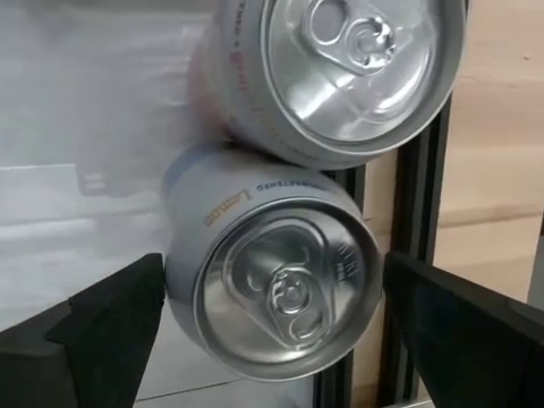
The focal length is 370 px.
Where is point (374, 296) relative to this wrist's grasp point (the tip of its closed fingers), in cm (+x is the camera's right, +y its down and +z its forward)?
(2.8, 0.9, 0.2)

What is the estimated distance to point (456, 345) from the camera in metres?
0.078

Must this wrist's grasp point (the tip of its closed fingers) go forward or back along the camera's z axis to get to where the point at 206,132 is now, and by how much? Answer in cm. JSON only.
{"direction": "forward", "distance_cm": 10.3}

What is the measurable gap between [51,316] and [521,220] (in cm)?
33.1

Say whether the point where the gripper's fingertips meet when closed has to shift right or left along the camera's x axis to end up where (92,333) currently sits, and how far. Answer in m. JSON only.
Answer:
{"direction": "left", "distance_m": 0.034}

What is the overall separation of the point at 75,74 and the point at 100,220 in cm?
8.0

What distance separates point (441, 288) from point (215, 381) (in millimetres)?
214

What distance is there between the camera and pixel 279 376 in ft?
0.350

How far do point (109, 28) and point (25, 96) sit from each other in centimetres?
5.5

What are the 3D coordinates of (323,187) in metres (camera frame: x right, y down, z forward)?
(0.014, -0.005, 0.105)

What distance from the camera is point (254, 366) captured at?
0.340 feet

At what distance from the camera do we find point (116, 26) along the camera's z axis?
18.4 cm

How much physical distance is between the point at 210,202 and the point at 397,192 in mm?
186

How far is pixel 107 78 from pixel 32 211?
0.083m

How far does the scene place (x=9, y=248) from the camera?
7.51 inches

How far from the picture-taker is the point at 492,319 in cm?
6.9

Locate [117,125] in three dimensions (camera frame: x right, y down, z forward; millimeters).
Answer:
(-85, -43, 196)

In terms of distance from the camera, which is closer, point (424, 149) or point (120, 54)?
point (120, 54)

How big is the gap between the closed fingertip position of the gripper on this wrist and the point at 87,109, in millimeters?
145

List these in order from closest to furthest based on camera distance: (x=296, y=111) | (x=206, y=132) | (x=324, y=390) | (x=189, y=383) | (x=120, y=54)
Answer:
(x=296, y=111)
(x=120, y=54)
(x=206, y=132)
(x=189, y=383)
(x=324, y=390)

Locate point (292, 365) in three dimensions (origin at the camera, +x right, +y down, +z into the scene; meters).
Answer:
(0.006, 0.047, 0.108)

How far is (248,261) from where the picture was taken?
9.6cm

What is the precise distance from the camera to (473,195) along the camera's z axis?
276 millimetres

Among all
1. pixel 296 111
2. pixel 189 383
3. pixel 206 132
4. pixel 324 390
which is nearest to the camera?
pixel 296 111

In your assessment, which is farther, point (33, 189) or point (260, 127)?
point (33, 189)

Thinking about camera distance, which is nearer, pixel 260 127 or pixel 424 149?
pixel 260 127

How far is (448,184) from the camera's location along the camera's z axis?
0.871ft
